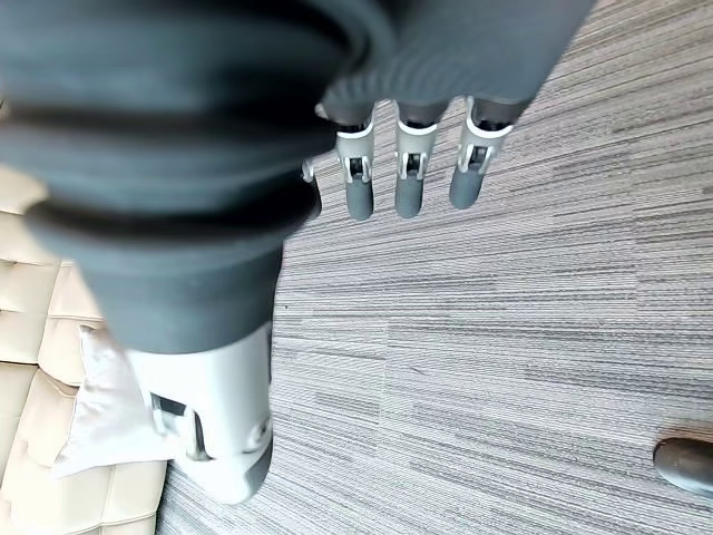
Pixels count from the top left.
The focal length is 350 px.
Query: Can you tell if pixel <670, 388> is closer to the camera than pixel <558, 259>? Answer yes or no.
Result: yes
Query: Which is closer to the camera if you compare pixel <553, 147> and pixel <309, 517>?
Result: Pixel <553, 147>, it seems.
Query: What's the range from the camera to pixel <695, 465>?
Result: The depth is 45.6 centimetres.
